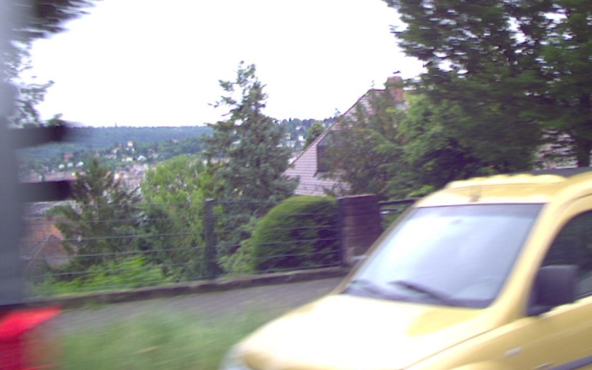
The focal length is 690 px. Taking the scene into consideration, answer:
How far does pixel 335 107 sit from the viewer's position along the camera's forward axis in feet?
75.4

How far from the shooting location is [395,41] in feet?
28.5

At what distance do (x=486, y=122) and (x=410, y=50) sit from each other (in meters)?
1.37

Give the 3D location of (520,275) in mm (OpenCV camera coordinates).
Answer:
(1953, 755, 5865)

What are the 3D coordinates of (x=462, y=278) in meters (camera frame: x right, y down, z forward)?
(1.31, 0.71, 5.35)

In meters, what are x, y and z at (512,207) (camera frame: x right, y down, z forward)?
(1.39, 0.14, 4.31)

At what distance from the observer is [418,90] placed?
9.18 metres

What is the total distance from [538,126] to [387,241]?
4316 millimetres

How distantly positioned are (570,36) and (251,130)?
20.0m

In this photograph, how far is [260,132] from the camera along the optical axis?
88.3 feet

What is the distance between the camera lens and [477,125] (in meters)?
9.18

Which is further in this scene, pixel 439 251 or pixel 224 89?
pixel 224 89

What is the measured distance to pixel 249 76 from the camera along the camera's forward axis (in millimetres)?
29862

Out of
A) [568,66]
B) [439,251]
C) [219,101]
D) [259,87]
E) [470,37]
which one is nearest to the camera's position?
[439,251]

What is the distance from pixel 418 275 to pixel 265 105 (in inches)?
1000

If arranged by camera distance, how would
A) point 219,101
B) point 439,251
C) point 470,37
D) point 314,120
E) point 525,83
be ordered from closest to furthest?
1. point 439,251
2. point 525,83
3. point 470,37
4. point 219,101
5. point 314,120

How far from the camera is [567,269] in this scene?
4.59 metres

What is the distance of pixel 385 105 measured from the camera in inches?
869

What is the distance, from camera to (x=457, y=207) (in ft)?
15.6

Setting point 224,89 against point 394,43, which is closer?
point 394,43

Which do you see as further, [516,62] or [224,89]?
[224,89]

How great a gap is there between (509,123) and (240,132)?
20.8m

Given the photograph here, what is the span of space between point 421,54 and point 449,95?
4.32 feet
